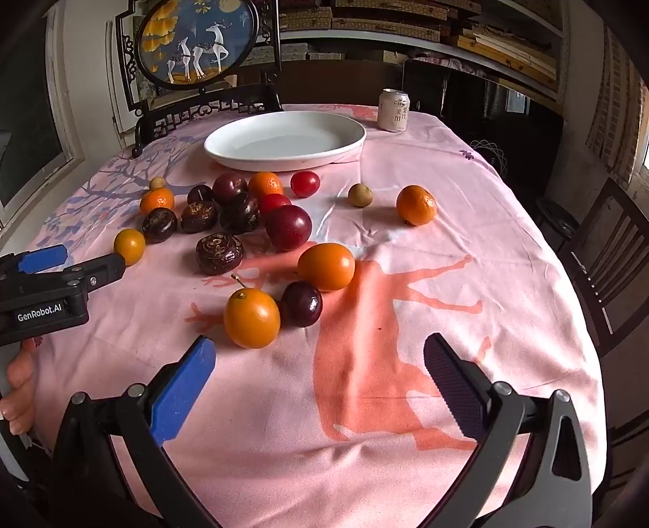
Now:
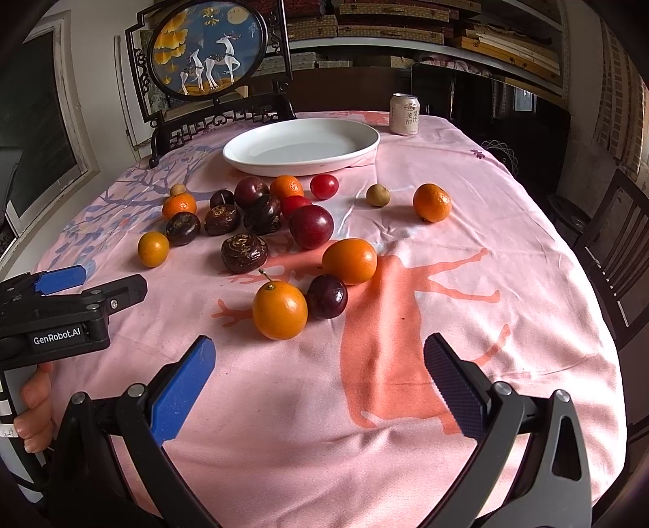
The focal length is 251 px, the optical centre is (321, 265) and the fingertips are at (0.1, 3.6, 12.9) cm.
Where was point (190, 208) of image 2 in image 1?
[168, 203]
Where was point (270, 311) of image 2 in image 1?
[242, 319]
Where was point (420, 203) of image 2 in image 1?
[404, 206]
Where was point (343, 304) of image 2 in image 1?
[318, 313]
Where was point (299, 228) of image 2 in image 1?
[275, 230]
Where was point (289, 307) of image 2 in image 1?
[260, 316]
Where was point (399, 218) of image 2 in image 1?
[381, 220]
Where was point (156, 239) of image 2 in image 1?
[132, 237]
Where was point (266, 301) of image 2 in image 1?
[238, 310]
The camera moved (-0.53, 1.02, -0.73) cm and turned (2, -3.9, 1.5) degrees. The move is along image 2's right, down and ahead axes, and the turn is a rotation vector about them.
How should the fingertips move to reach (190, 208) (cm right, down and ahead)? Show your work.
In image 1: (168, 203)
Lens distortion: too large to triangulate
Estimated depth ≈ 26.4 cm
Right of the camera ≈ -15.6 cm
Down from the camera ≈ -6.9 cm
From the fingertips = (right, down, depth) - fingertips = (-15.6, -6.9, 26.4) - (0.1, 3.6, 12.9) = (-15.7, -10.5, 13.5) cm
Would closing now pinch that exact spot? no
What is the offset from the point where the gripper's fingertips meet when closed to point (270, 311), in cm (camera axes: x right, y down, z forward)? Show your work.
In image 1: (242, 319)
Lens distortion: too large to triangulate
Estimated depth ≈ 14.1 cm
Right of the camera = (x - centre x) · depth / focal length = (270 - 321) · 14.1 / 251 = -2.9 cm
Down from the camera = (y - centre y) · depth / focal length = (311 - 265) · 14.1 / 251 = 2.6 cm
From the fingertips = (right, down, depth) - fingertips = (-2.9, 2.6, 14.1) - (0.1, 3.6, 12.9) = (-3.0, -1.0, 1.2) cm
Would closing now pinch that exact spot? maybe
